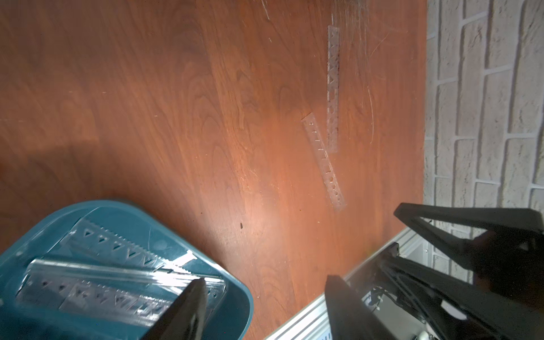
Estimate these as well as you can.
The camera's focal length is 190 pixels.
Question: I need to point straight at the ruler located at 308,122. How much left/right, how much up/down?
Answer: 7.4 cm to the right, 1.1 cm up

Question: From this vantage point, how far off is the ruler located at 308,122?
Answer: 34.4 cm

